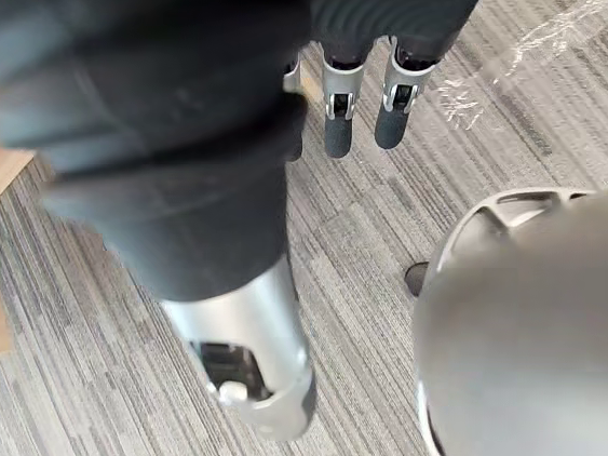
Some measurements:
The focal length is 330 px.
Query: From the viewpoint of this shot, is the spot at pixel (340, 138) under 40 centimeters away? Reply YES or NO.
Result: YES
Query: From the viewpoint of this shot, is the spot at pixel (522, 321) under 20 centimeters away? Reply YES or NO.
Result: YES
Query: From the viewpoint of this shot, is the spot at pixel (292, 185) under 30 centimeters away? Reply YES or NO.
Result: NO
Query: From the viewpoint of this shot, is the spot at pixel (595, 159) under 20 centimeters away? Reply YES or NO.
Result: NO
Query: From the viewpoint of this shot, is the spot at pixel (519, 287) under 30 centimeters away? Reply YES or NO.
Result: YES
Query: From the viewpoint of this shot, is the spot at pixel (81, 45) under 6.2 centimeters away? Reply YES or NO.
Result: YES
